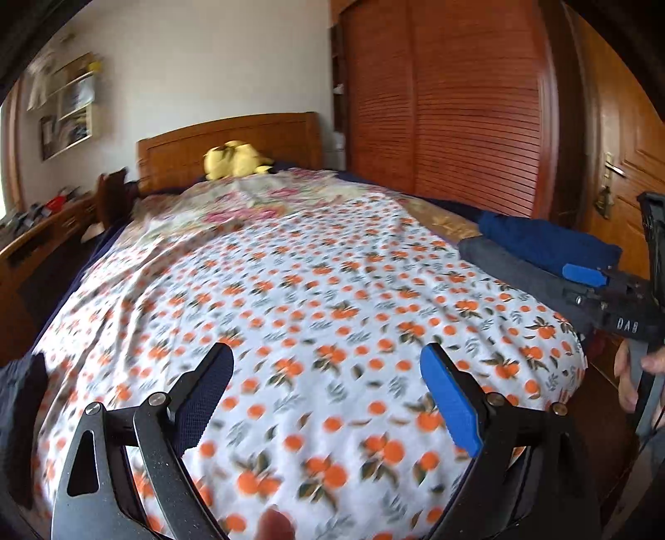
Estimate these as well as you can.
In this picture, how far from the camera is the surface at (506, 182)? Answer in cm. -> 65.4 centimeters
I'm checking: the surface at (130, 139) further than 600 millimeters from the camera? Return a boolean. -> True
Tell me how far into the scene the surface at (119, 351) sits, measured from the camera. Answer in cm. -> 32.7 centimeters
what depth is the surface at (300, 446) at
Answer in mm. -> 220 millimeters
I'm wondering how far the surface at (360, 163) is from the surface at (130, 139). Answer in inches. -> 65.6 inches
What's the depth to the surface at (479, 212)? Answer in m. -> 0.699 meters
